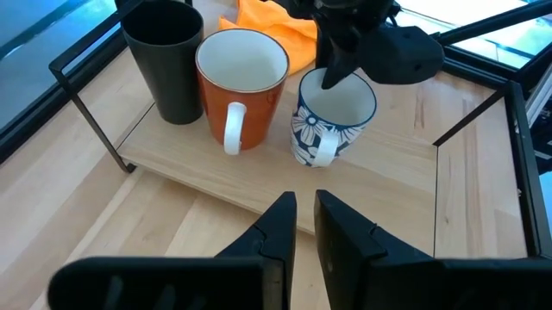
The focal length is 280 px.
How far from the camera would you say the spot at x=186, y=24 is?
305 mm
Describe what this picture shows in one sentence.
A black gripper faces a light wooden shelf with a black metal frame, where a dark tumbler, an orange-brown mug and a blue-and-white flowered mug stand in a row near an orange cloth, with another dark mechanical part above the flowered mug.
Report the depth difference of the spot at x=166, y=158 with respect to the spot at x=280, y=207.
254 mm
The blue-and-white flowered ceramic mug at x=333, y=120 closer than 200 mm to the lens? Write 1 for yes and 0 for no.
0
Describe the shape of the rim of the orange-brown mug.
The rim is round, appearing as an oval from this angle.
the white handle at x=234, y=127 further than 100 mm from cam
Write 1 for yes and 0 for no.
1
